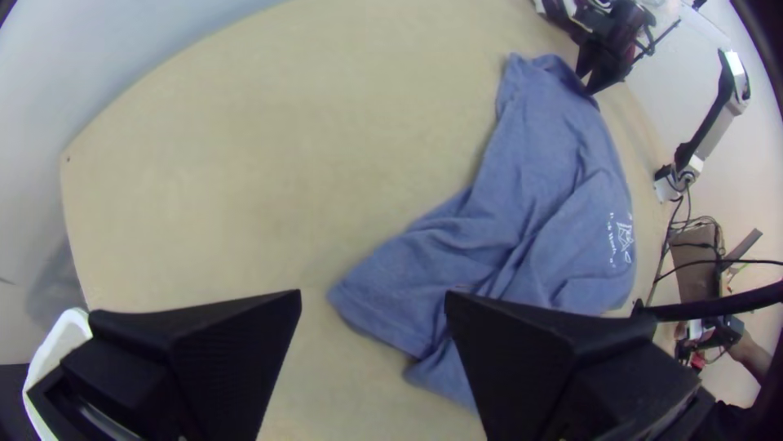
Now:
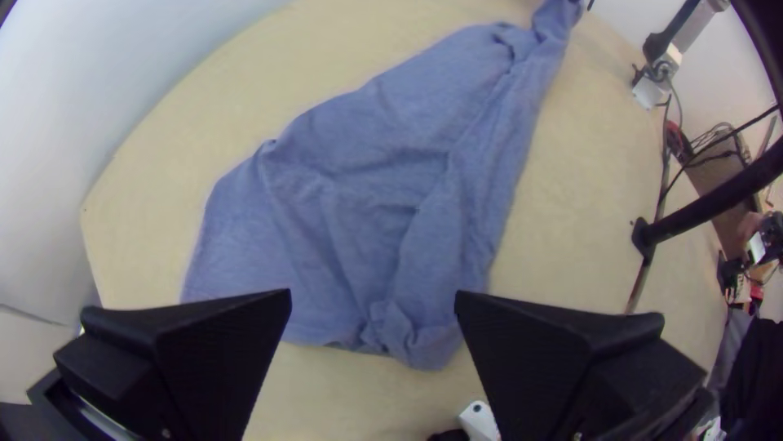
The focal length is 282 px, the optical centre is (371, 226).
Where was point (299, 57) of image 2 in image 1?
[398, 55]
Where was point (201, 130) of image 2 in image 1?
[263, 102]
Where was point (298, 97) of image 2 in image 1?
[401, 107]
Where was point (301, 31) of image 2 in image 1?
[397, 22]
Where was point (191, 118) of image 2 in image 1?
[247, 81]
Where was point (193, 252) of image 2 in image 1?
[249, 274]
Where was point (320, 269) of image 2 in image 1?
[420, 322]
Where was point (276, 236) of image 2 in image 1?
[373, 277]
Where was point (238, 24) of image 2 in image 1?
out of view
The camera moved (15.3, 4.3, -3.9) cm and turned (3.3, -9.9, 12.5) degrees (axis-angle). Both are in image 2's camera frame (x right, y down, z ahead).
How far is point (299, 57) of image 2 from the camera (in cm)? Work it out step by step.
Match in image 1: (398, 55)
Lens distortion: too large to triangulate
Estimated depth ≈ 36.3 cm
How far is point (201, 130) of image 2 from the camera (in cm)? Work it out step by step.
Match in image 1: (263, 102)
Lens distortion: too large to triangulate
Estimated depth ≈ 33.7 cm
